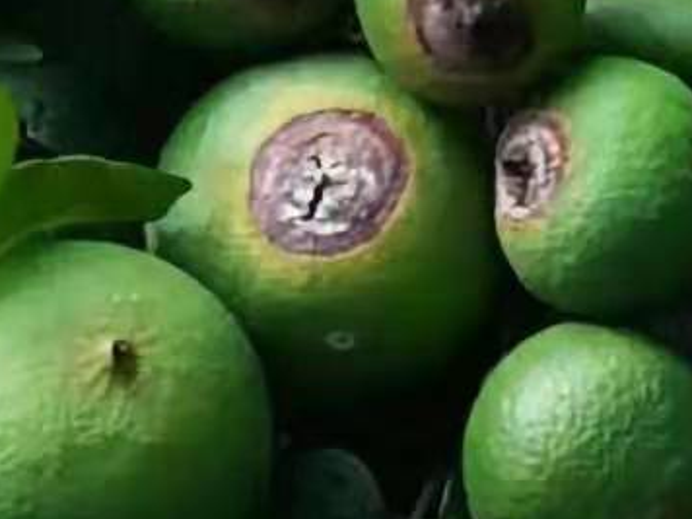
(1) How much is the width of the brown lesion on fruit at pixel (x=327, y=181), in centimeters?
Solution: Probably around 2.2cm.
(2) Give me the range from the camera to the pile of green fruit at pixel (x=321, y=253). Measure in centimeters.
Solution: 44.1cm, roughly.
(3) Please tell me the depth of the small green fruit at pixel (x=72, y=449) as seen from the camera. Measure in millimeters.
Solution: Around 420mm.
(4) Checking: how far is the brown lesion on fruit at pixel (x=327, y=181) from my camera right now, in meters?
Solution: Roughly 0.443m.
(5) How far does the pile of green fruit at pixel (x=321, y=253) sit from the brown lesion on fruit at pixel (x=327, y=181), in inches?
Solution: Straight line: 0.4in.
